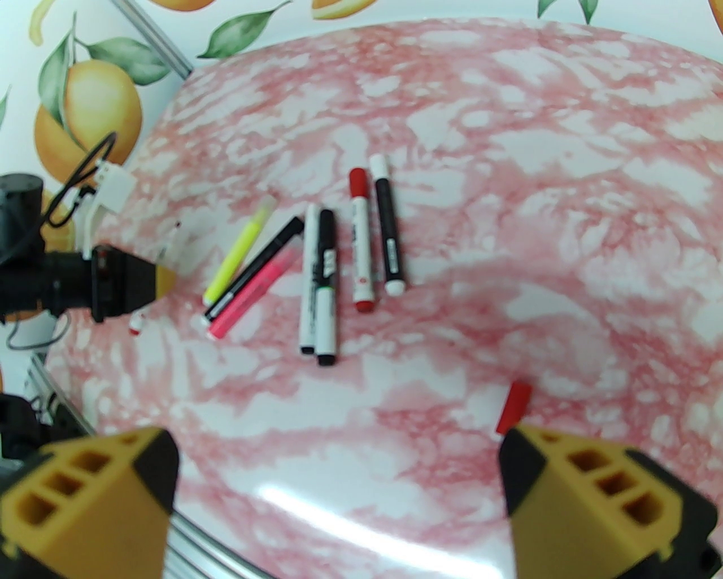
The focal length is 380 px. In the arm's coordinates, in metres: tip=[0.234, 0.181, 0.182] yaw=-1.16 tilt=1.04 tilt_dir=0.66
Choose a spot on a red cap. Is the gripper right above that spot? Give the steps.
Red cap: at (357, 177)
Spot straight below the gripper: (443, 456)
Gap right in the picture ≈ -0.049 m
Gap up in the picture ≈ 0.249 m
Picture right, in the arm's axes = (cos(yaw), sin(yaw)) = (cos(-1.16), sin(-1.16)) = (0.399, -0.917)
Picture up, in the arm's axes = (-sin(yaw), cos(yaw)) = (0.917, 0.399)
Move = gap right × picture right + gap up × picture up = -0.049 × (0.399, -0.917) + 0.249 × (0.917, 0.399) = (0.209, 0.144) m
Target = tip + move = (0.234, 0.181) + (0.209, 0.144) = (0.443, 0.325) m
Distance to move = √(0.209² + 0.144²) = 0.254 m
Lined up (within 0.02 m)? 0.254 ≥ 0.02, so no
